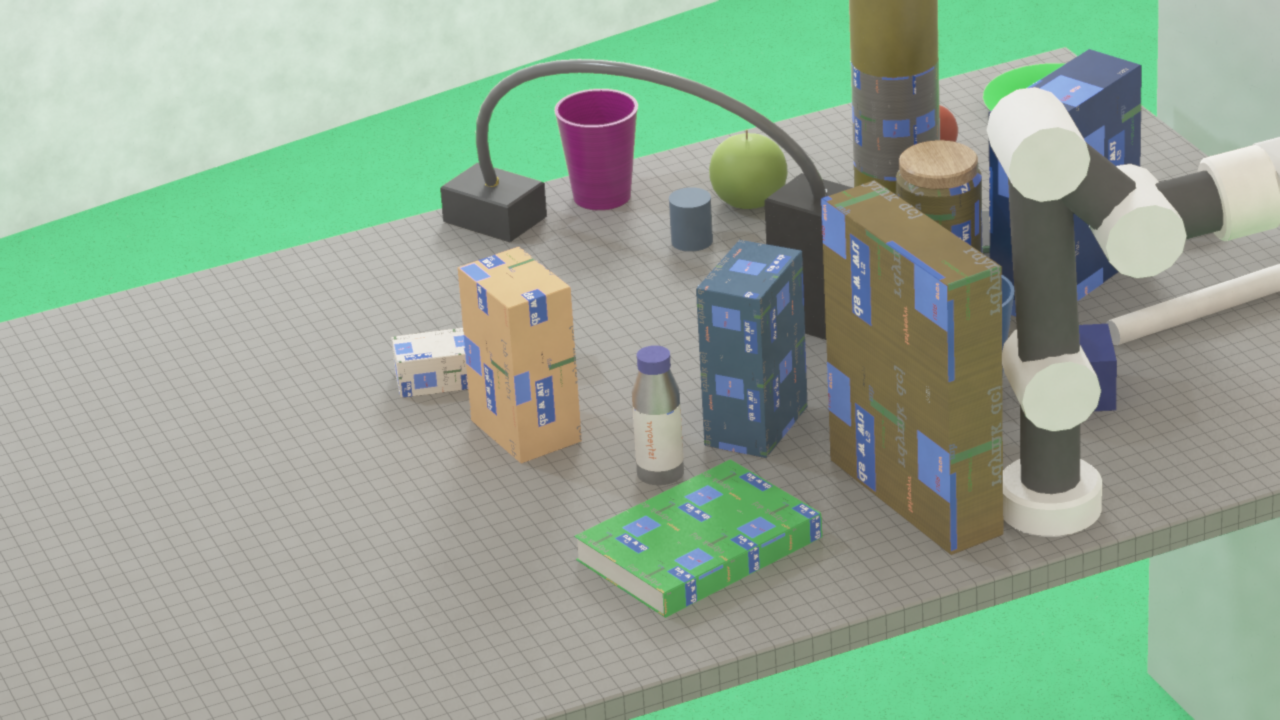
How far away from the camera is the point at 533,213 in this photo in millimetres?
3875

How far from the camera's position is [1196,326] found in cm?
364.2

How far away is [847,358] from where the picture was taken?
3.38 meters

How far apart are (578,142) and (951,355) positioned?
74.2 centimetres

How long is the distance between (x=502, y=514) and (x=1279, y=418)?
71.6cm

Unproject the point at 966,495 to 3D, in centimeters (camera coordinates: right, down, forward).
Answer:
(28.2, 11.7, 330.8)

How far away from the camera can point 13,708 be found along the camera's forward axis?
3209mm

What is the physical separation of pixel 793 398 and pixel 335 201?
7.914 feet

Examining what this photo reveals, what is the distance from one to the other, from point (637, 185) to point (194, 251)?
1895mm

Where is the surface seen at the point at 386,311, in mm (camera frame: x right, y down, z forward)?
(-249, -48, 3751)

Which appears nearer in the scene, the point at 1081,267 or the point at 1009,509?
the point at 1009,509

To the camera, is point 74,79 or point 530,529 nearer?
point 530,529

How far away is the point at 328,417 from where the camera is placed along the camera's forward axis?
3.58 metres

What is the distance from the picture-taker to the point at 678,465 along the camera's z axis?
3451 mm

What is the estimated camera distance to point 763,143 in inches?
151.97

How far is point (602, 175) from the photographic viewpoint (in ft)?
12.73

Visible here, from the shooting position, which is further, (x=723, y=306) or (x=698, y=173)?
(x=698, y=173)
